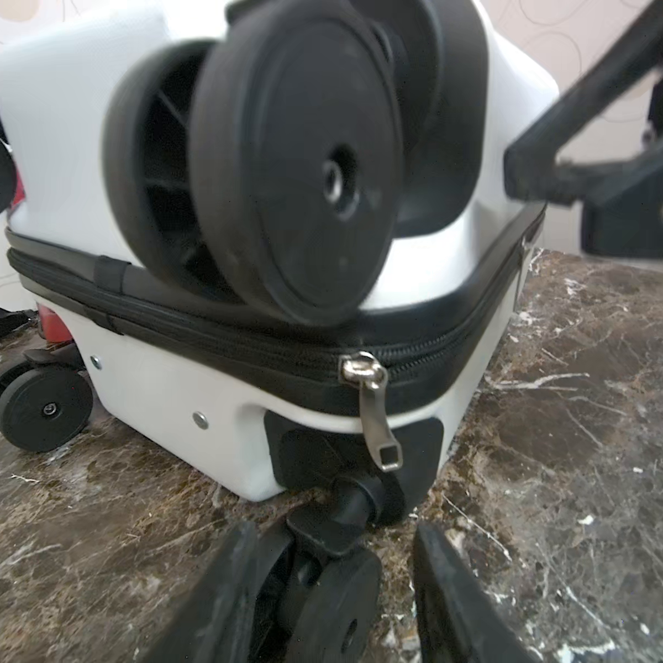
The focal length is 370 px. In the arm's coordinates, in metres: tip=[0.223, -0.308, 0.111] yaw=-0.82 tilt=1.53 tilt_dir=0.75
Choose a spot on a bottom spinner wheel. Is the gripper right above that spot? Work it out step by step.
Bottom spinner wheel: at (337, 603)
Going straight down, the gripper lands: below the image
Error right in the image ≈ -0.002 m
Error up in the image ≈ 0.013 m
Image right, in the arm's axes = (cos(yaw), sin(yaw)) = (cos(-0.82), sin(-0.82)) = (0.682, -0.731)
Image up, in the arm's axes = (-sin(yaw), cos(yaw)) = (0.731, 0.682)
Move = error right · image right + error up · image up = -0.002 · (0.682, -0.731) + 0.013 · (0.731, 0.682) = (0.008, 0.010) m
New position = tip + move = (0.223, -0.308) + (0.008, 0.010) = (0.231, -0.298) m
Length of the move = √(0.008² + 0.010²) = 0.013 m
Lined up (within 0.02 m)? 0.013 < 0.02, so yes
